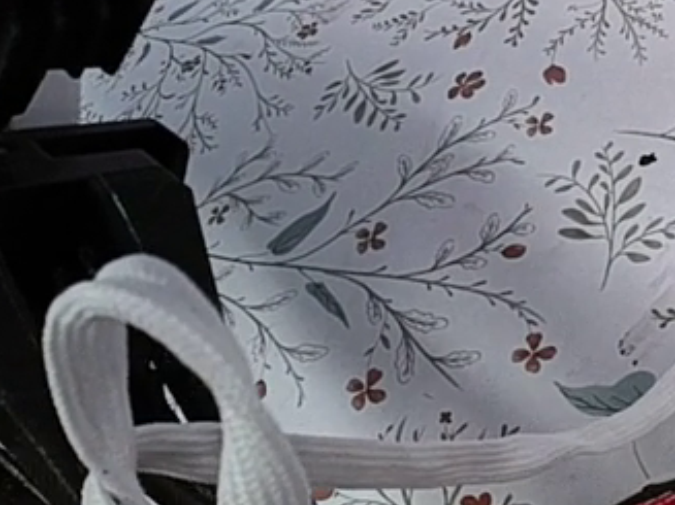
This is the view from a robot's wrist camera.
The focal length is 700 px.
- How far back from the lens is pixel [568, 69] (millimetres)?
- Close to 259 mm.
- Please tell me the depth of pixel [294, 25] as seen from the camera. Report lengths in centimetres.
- Roughly 38.7 cm from the viewpoint.
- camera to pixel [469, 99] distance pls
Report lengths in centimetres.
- It's roughly 27.8 cm from the lens.
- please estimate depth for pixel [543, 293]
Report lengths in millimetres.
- 211 mm, roughly.
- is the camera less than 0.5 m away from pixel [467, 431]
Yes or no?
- yes
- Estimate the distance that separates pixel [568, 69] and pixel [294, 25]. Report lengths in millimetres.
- I'd say 183 mm.
